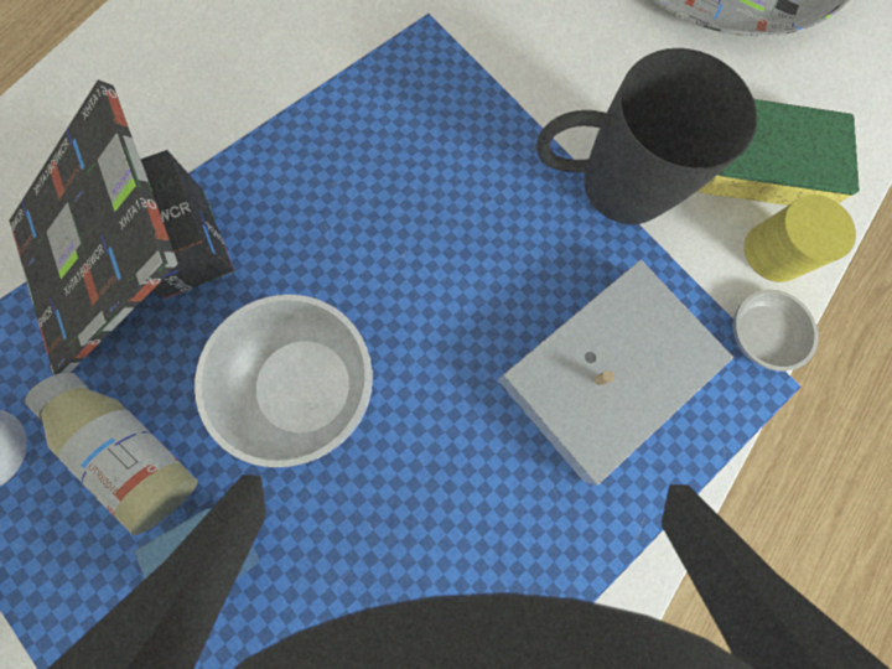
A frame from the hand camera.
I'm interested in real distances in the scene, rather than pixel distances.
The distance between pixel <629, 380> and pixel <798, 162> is 218 millimetres.
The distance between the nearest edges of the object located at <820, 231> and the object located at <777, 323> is 13 millimetres.
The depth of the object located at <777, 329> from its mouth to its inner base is 11 millimetres.
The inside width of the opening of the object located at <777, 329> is 56 millimetres.
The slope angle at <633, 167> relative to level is 88 deg.
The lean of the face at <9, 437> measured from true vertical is 7 deg.
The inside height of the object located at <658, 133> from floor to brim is 88 millimetres.
